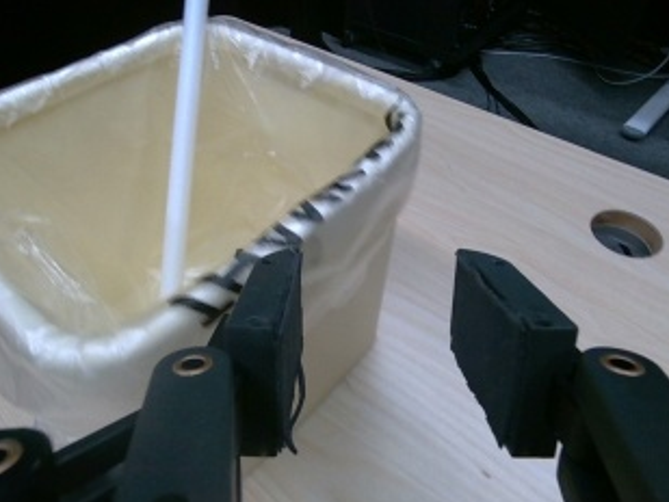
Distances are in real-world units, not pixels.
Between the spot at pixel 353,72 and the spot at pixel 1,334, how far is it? 158 millimetres.
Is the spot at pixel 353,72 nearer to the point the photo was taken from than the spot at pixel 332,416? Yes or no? Yes.
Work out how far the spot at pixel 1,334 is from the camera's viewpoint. 126 millimetres.
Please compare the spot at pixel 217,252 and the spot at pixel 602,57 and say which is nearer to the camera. The spot at pixel 217,252.
